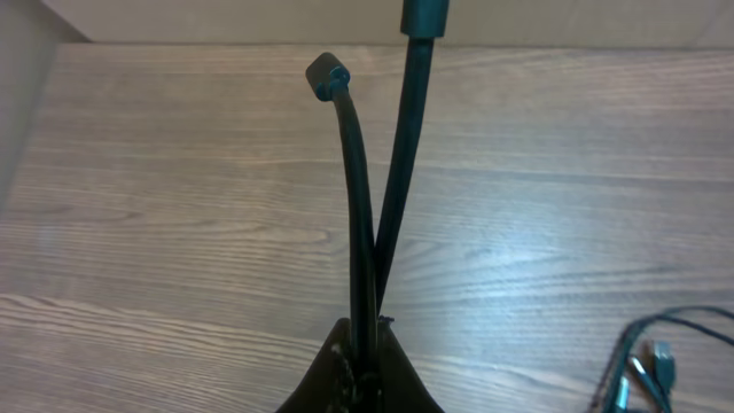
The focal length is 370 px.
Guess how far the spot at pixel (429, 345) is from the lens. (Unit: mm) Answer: Approximately 399 mm.
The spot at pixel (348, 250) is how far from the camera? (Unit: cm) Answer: Looks like 43.6 cm.
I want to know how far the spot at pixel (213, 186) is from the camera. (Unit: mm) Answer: About 480 mm from the camera.
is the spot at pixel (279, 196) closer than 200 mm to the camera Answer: No.
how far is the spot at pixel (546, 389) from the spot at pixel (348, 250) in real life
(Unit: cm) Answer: Somewhere around 25.1 cm.
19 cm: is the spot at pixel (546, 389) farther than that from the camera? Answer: Yes.
